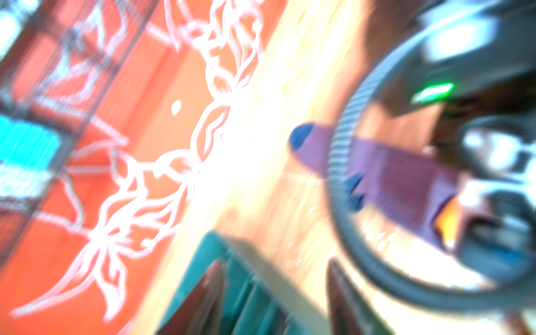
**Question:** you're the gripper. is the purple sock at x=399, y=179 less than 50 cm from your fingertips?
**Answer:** Yep

